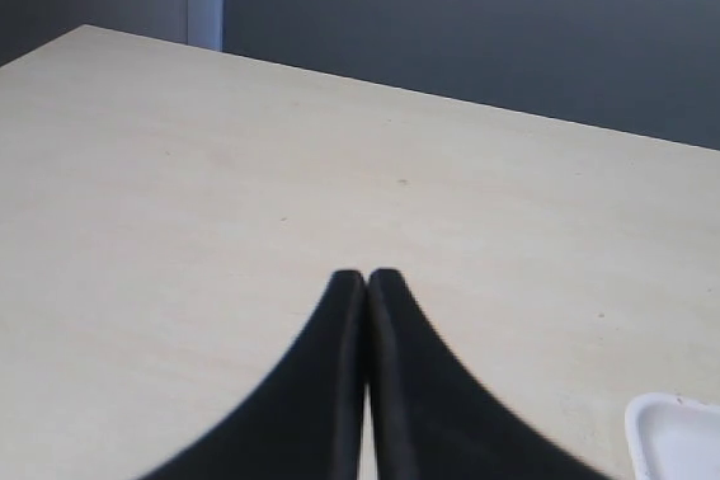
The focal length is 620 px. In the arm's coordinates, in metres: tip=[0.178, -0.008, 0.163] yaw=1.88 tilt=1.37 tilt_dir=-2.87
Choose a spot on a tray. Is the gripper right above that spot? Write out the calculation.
Tray: at (704, 447)
Where the gripper would land: below the image
Error right in the image: about 0.217 m
Error up in the image: about 0.115 m
Image right, in the arm's axes = (cos(yaw), sin(yaw)) = (cos(1.88), sin(1.88)) = (-0.304, 0.953)
Image up, in the arm's axes = (-sin(yaw), cos(yaw)) = (-0.953, -0.304)
Move = error right * image right + error up * image up = 0.217 * (-0.304, 0.953) + 0.115 * (-0.953, -0.304) = (-0.176, 0.172) m
Goal = tip + move = (0.178, -0.008) + (-0.176, 0.172) = (0.002, 0.164) m
Distance to move = sqrt((-0.176)^2 + 0.172^2) = 0.246 m
Lined up (within 0.02 m)? 0.246 >= 0.02, so no
